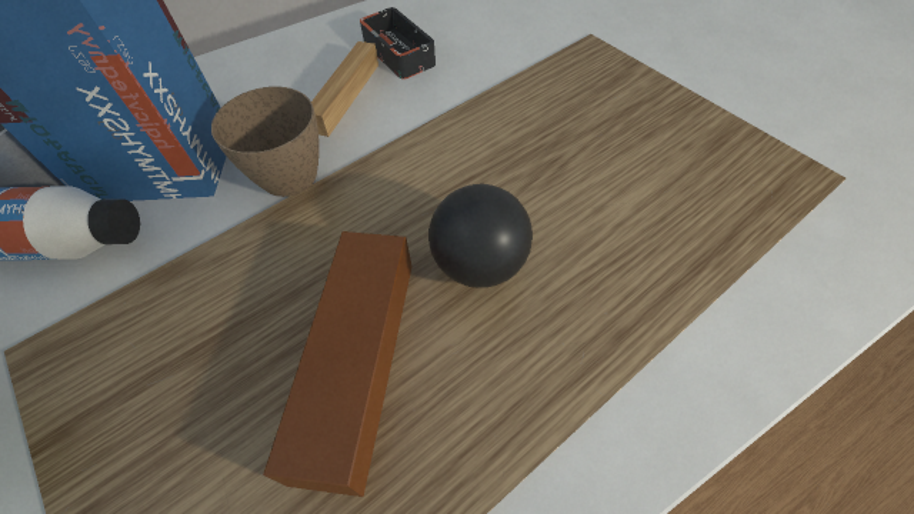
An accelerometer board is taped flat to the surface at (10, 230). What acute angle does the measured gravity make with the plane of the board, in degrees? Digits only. 41
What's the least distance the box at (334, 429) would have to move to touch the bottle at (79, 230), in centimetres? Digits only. 15
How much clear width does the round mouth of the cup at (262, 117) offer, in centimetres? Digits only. 7
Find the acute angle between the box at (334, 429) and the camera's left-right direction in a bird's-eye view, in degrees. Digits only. 83
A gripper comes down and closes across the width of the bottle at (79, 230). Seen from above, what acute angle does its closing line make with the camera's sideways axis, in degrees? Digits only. 88
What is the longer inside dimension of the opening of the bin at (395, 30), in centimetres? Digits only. 7
